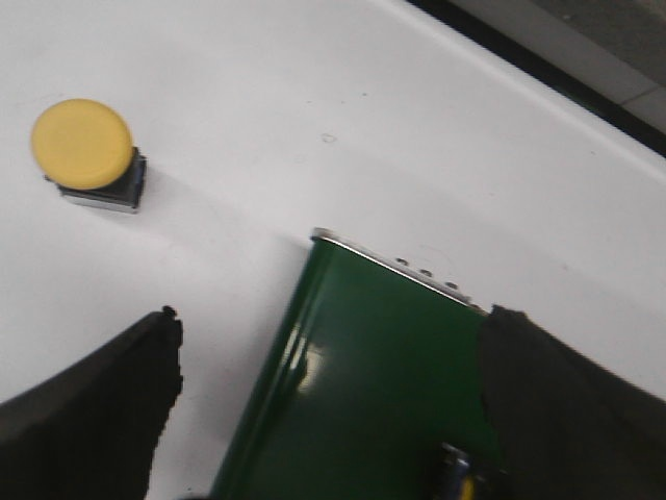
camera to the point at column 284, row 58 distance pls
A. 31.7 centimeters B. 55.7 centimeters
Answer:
A
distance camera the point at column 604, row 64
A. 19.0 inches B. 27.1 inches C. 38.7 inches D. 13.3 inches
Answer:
D
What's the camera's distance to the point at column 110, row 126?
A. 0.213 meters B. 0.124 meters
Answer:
A
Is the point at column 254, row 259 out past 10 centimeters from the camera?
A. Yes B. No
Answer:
A
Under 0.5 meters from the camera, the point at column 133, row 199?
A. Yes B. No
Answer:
A
